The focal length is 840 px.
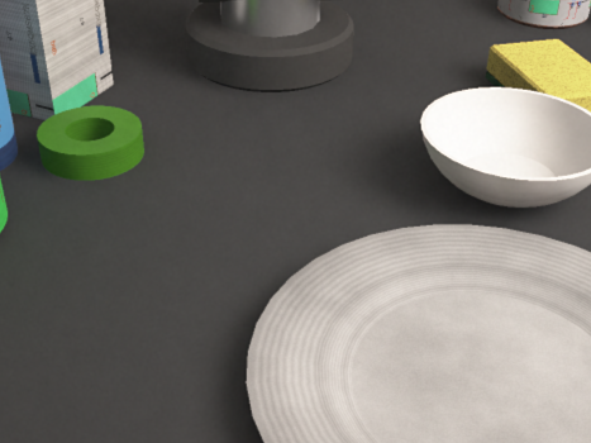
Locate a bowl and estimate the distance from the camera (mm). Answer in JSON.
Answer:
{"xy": [515, 144], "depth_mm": 569}

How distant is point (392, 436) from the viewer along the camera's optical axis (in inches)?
14.39

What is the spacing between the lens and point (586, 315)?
0.428m

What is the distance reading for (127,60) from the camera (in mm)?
692

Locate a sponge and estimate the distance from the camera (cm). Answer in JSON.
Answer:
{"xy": [554, 76], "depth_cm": 61.4}

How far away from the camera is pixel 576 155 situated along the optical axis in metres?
0.543

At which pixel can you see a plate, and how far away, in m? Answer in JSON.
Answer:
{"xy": [487, 384], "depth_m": 0.391}

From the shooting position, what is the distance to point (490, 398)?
15.13 inches

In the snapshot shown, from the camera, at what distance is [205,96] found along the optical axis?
0.640 m

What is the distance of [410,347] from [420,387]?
27mm

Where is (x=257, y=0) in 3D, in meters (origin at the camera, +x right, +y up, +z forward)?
(-0.029, 0.166, 0.632)

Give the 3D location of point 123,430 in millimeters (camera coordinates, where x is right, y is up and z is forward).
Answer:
(-76, -92, 372)

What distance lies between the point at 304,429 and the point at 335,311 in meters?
0.080

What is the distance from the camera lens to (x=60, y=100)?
1.959ft

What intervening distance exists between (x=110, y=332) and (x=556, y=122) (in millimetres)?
325

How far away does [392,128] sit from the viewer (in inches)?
23.75
